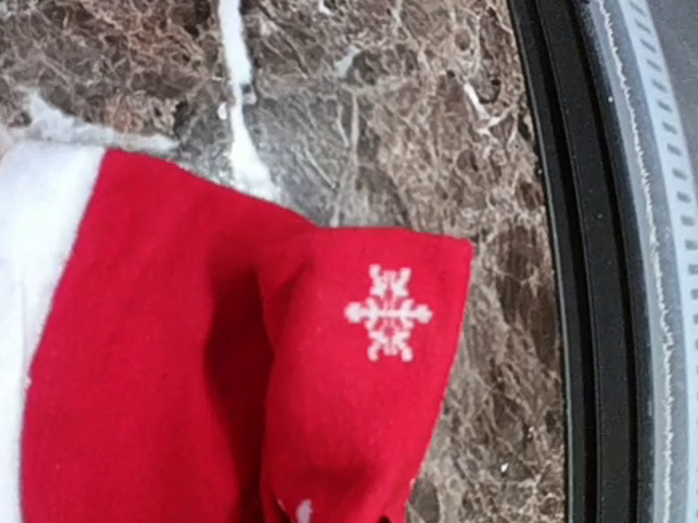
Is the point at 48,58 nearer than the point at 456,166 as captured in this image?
Yes

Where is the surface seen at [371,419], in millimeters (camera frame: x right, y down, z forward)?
(4, 24, 83)

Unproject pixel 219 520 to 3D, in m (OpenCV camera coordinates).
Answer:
(-0.022, 0.044, 0.085)

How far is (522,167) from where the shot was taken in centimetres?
15.6

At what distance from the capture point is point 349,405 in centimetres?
8.2

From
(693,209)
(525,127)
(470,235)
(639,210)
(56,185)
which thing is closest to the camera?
(56,185)

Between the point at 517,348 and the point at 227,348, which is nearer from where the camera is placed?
the point at 227,348

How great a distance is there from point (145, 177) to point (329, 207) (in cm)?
4.3

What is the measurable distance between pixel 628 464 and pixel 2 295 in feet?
0.63

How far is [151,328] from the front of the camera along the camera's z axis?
84 mm

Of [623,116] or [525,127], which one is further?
[623,116]

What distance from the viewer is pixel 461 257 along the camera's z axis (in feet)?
0.31

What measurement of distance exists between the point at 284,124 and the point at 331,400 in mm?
60

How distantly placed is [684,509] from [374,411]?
0.619 ft

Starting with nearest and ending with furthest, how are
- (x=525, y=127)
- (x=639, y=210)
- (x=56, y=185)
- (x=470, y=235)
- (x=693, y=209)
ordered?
(x=56, y=185), (x=470, y=235), (x=525, y=127), (x=639, y=210), (x=693, y=209)

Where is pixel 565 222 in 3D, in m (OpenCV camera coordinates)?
(0.068, -0.012, 0.164)

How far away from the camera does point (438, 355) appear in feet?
0.30

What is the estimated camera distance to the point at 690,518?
0.623ft

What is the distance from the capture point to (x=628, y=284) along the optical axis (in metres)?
0.18

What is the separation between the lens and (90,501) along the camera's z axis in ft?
0.24

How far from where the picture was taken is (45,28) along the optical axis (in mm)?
87

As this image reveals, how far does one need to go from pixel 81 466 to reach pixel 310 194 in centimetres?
6.9

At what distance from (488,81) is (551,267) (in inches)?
2.29
